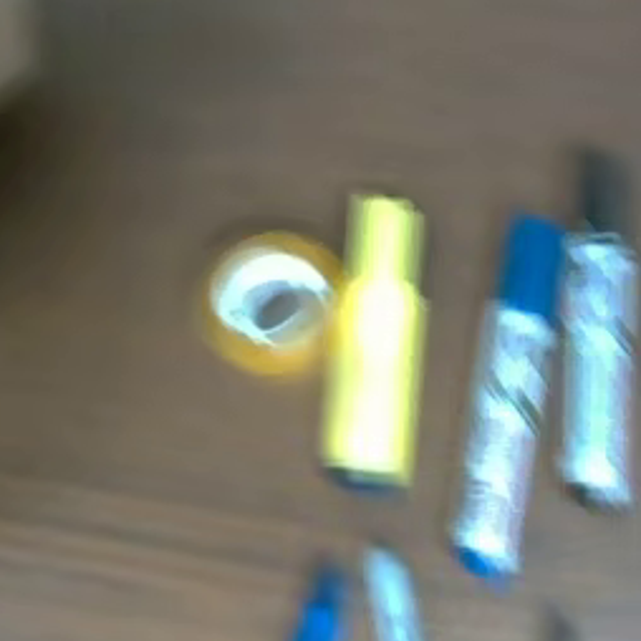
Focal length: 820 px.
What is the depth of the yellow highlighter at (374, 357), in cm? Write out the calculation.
Physical span ≈ 11.4 cm
Endpoints: (365, 485), (387, 198)
Span in pixels = √((387 - 365)² + (485 - 198)²) = 288 px
Depth = focal length × physical span / span in pixels = 820 × 11.4 / 288 = 32.5 cm
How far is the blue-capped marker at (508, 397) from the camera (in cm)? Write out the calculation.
Physical span ≈ 14.0 cm
Endpoints: (481, 575), (536, 218)
Span in pixels = √((536 - 481)² + (575 - 218)²) = 361 px
Depth = focal length × physical span / span in pixels = 820 × 14.0 / 361 = 31.8 cm
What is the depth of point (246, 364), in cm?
34.1
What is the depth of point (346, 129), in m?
0.350
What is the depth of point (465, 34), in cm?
34.9
